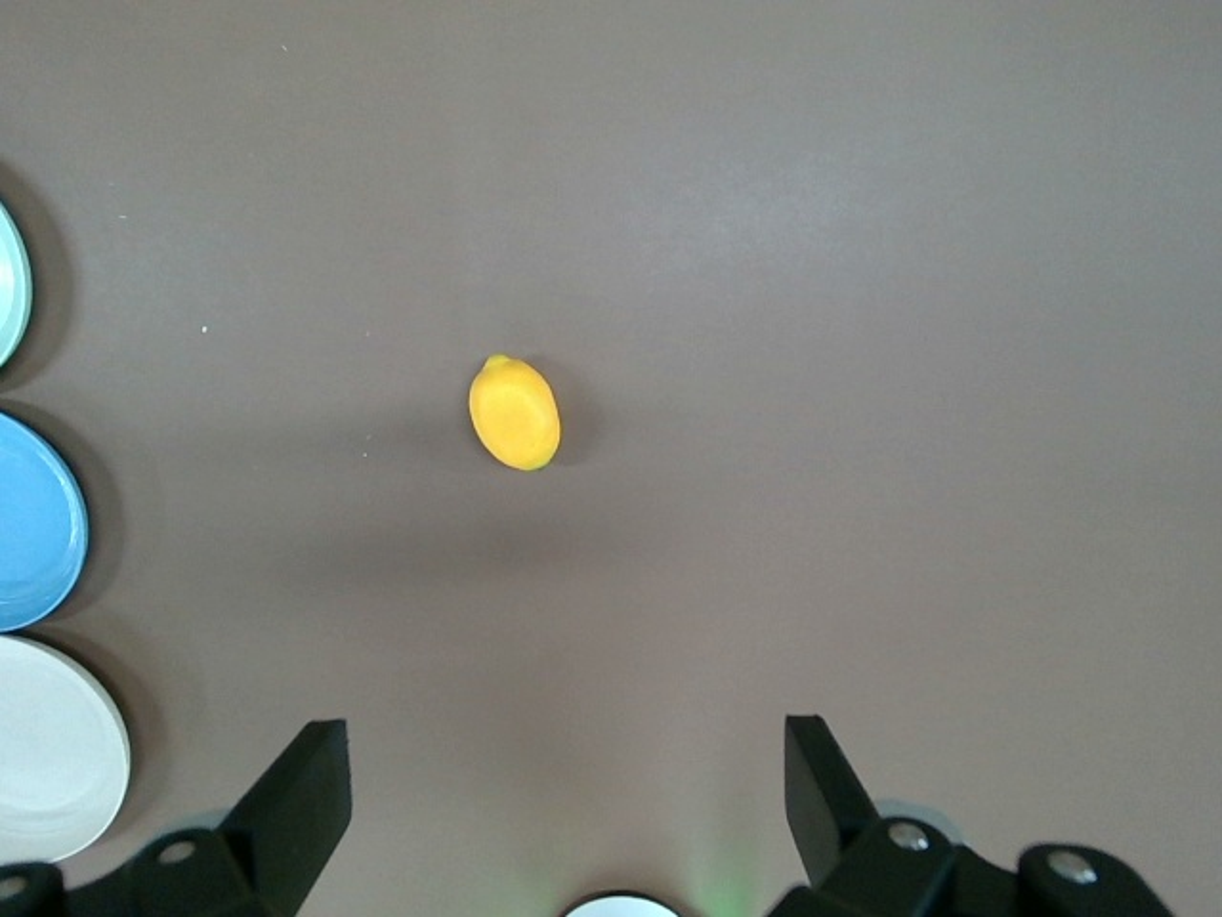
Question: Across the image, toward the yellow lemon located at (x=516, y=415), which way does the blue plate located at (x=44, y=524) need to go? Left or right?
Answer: right

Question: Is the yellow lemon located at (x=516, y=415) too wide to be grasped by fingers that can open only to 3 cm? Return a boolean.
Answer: true

